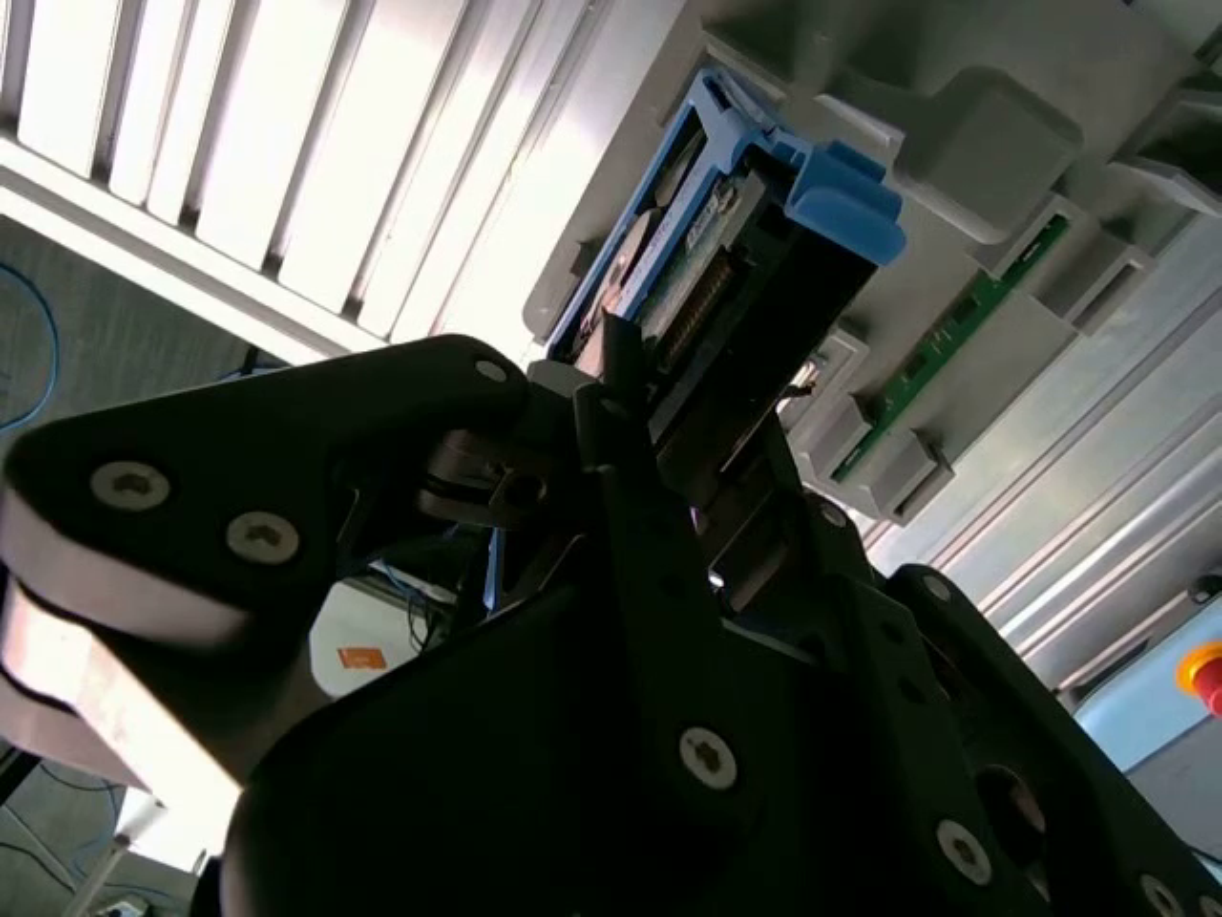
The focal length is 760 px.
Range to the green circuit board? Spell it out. twenty-nine centimetres
